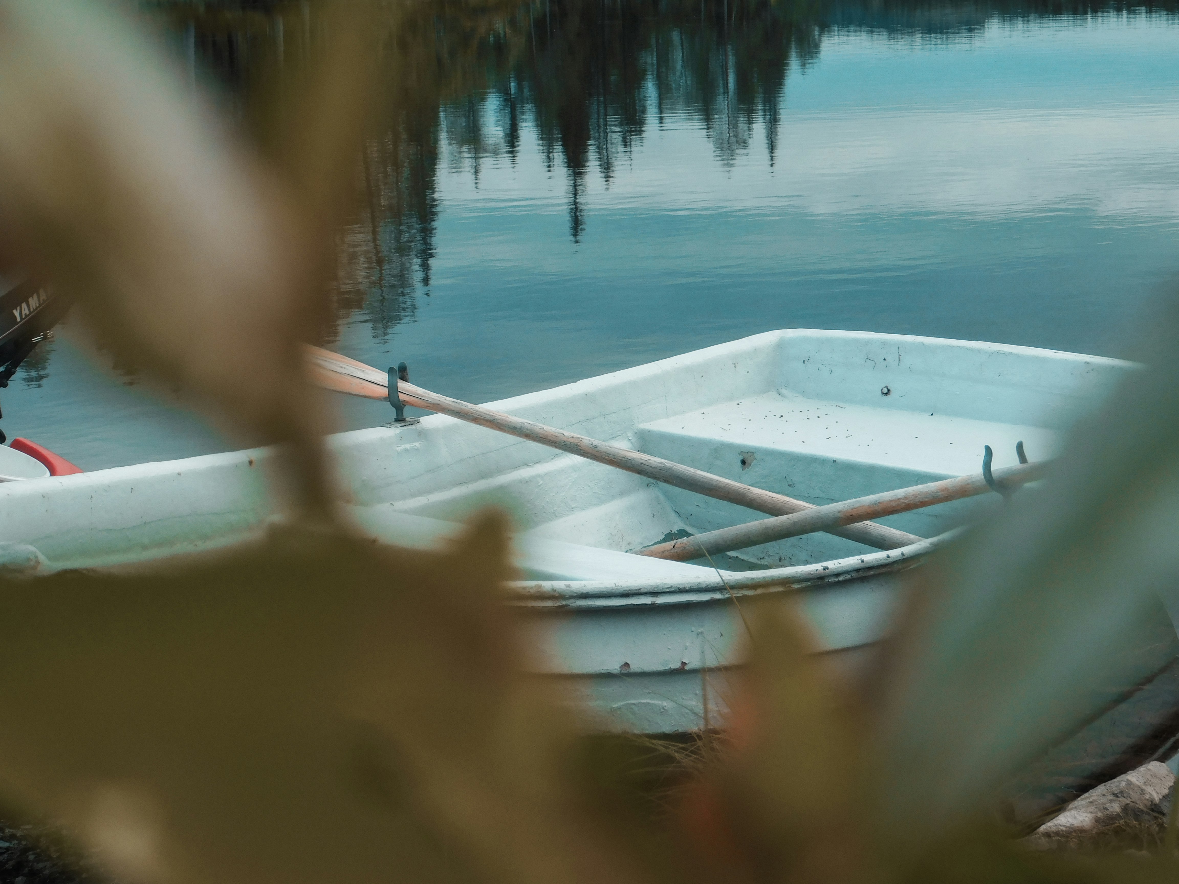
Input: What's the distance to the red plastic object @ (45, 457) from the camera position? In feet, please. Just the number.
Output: 14
